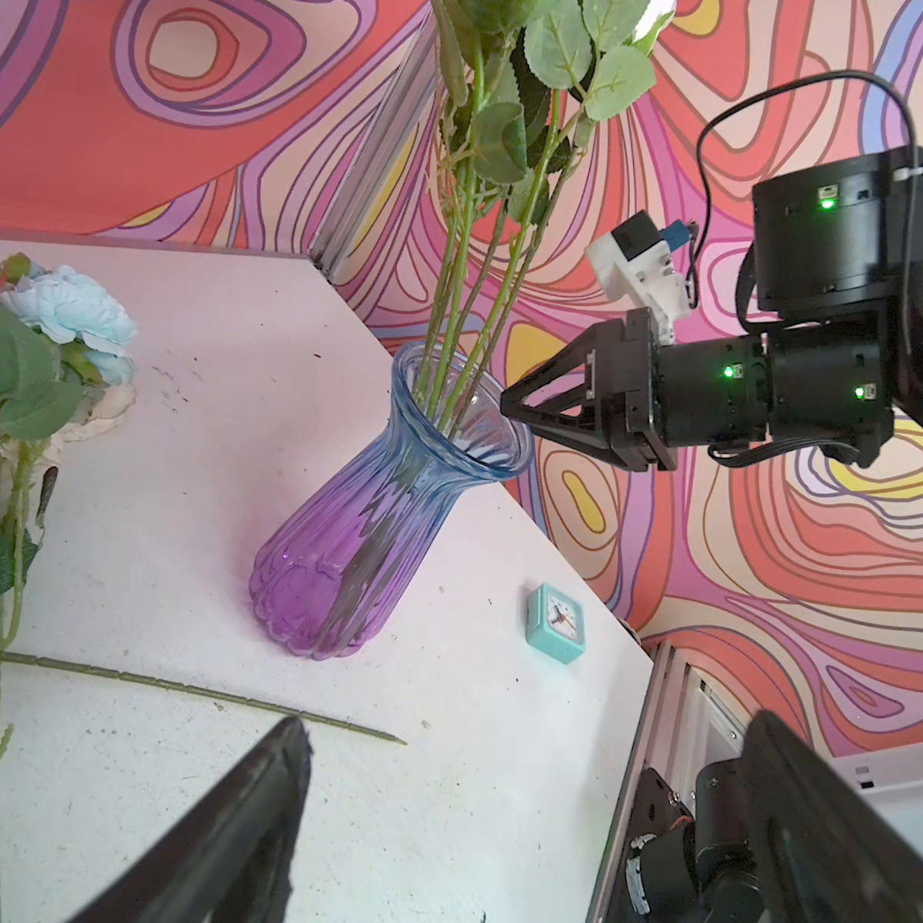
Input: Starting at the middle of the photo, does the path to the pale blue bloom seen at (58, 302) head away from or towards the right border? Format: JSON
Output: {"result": "away from"}
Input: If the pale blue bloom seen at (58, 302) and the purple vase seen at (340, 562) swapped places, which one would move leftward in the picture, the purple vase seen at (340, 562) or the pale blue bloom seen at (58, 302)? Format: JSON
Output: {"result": "the purple vase"}
